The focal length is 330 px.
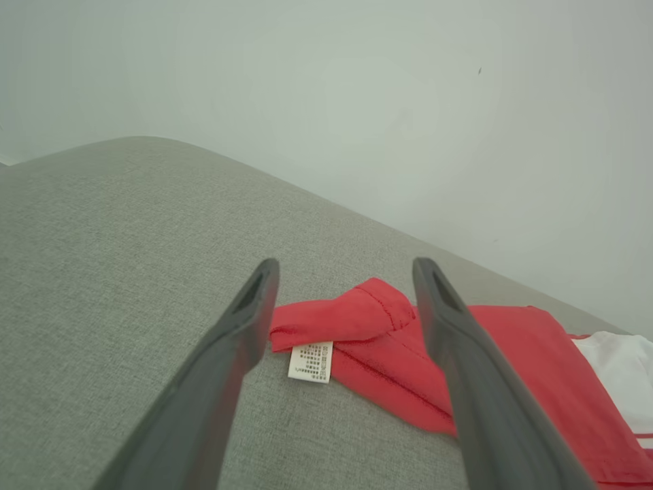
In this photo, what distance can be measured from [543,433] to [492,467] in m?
0.011

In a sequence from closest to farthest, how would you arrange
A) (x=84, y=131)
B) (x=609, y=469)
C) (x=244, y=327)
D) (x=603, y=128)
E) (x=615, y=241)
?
1. (x=244, y=327)
2. (x=609, y=469)
3. (x=603, y=128)
4. (x=615, y=241)
5. (x=84, y=131)

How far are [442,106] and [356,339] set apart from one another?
48.1cm

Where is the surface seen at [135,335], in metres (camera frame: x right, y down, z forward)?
(-0.116, 0.055, 0.200)

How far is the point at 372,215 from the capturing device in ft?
2.154

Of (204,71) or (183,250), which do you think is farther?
(204,71)

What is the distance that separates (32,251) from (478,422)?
28.8 cm

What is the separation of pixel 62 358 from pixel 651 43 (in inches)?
31.34

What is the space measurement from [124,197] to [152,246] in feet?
0.275

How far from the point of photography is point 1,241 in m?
0.228

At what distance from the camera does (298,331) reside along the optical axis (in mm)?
211

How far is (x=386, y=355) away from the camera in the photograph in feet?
0.718

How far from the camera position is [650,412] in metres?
0.243

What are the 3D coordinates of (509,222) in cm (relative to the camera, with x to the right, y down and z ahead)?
(35.3, -4.5, 61.3)

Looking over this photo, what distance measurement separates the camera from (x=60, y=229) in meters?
0.254

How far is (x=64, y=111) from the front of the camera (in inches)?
26.57

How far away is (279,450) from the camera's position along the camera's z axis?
174 millimetres

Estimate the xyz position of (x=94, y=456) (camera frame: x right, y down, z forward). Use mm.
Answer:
(-109, 100, 149)

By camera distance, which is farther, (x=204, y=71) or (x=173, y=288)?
(x=204, y=71)

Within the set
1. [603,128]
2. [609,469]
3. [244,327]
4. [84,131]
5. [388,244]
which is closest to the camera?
[244,327]

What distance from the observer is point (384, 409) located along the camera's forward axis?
0.209 metres

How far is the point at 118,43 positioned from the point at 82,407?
67.2 cm

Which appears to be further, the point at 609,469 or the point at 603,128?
the point at 603,128
